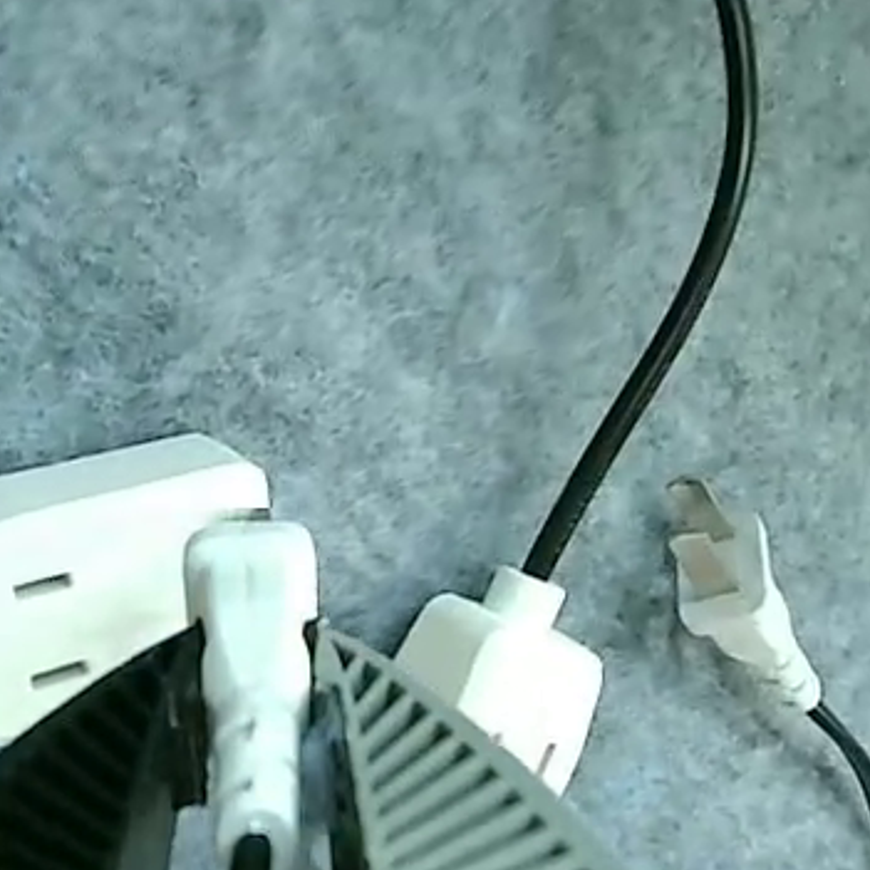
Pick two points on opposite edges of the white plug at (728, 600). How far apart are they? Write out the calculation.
Physical size ~ 1.7 cm
Opposite edges: (683, 616), (774, 584)
Size in the image = sqrt((774 - 683)**2 + (616 - 584)**2) = 96 px
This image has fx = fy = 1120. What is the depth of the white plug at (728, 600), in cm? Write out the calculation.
Distance from the camera = focal length * physical size / size in the image = 1120 * 1.7 / 96 = 19.8 cm
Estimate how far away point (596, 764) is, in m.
0.218
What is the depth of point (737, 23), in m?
0.185
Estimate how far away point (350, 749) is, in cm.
11.2
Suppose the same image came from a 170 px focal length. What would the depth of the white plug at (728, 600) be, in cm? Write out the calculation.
Distance from the camera = focal length * physical size / size in the image = 170 * 1.7 / 96 = 3.0 cm
